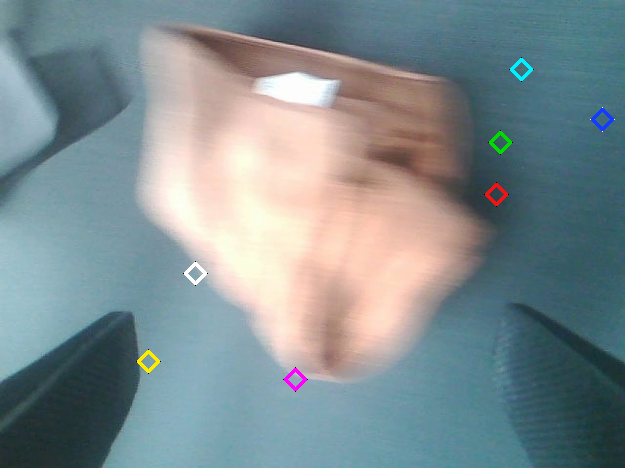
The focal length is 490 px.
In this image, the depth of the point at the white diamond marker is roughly 35.3 cm.
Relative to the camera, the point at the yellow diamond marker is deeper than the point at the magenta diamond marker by 9.0 cm.
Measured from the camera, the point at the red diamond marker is 22.3 cm away.
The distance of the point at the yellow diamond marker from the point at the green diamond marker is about 31.3 cm.
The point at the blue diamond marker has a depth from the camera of 19.8 cm.
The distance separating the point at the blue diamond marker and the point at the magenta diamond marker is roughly 21.5 cm.
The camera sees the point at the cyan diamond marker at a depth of 21.4 cm.
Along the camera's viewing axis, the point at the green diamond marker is 22.1 cm out.
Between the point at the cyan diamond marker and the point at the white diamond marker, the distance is 24.7 cm.
